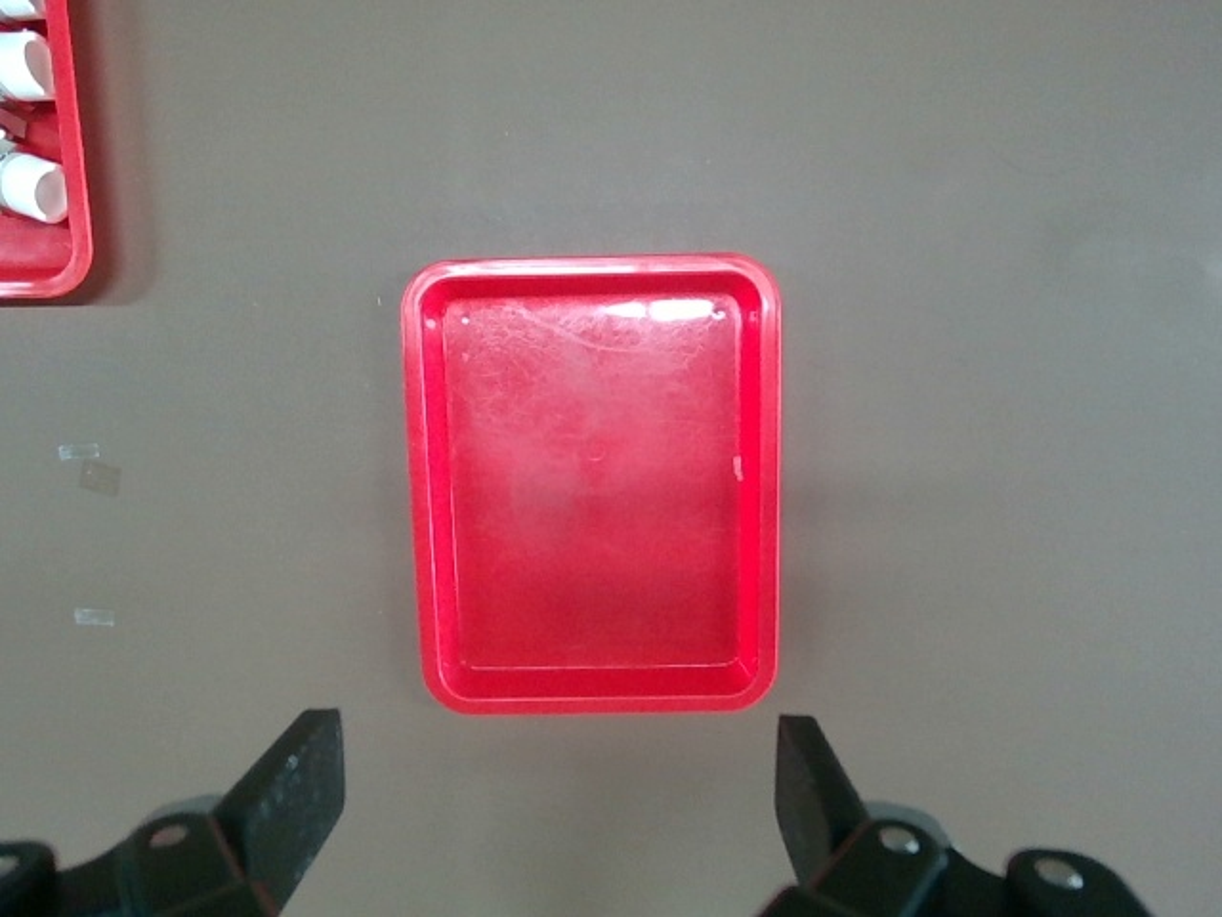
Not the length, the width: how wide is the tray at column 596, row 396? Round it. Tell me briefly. Just about 0.26m.
